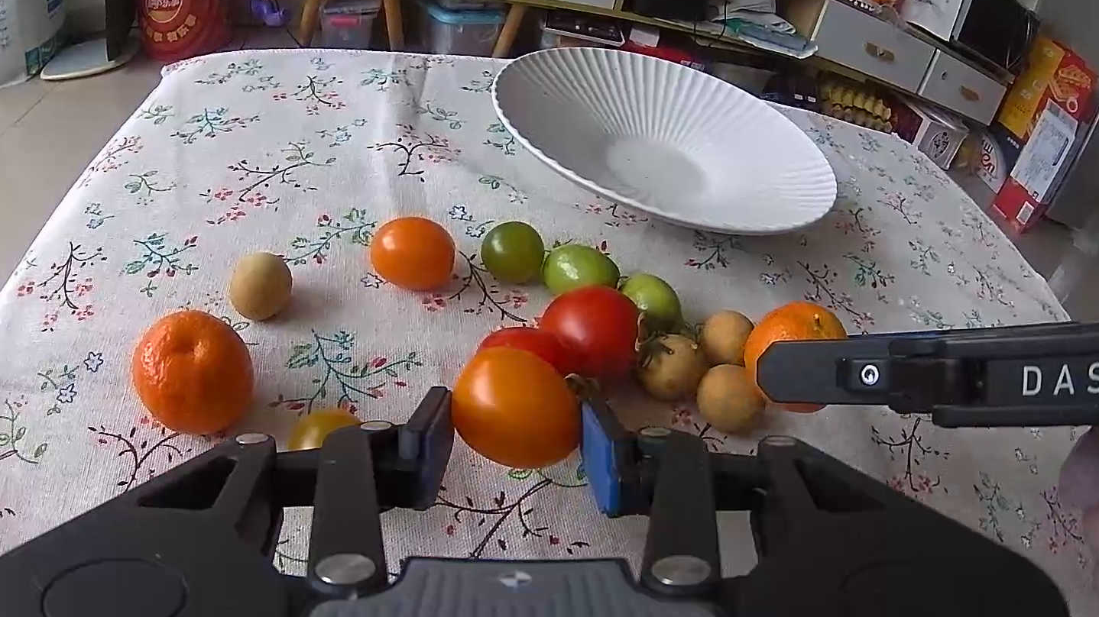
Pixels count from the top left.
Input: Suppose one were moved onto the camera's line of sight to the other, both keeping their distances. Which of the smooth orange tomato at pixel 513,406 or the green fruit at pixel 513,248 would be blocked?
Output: the green fruit
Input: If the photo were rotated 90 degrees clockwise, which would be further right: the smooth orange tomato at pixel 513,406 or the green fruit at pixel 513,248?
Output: the green fruit
